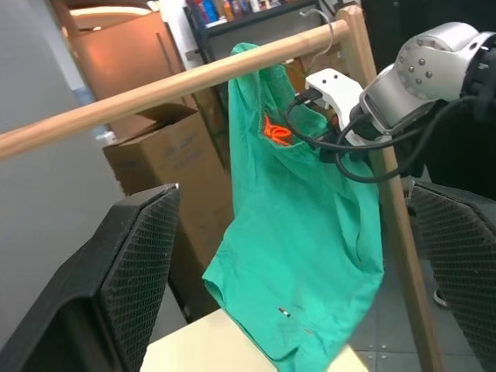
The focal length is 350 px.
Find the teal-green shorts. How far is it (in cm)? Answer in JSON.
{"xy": [294, 276], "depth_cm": 45.2}
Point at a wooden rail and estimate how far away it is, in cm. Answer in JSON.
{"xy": [162, 93], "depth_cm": 38.8}
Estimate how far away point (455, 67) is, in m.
0.272
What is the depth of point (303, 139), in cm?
38.8
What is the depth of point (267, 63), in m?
0.410
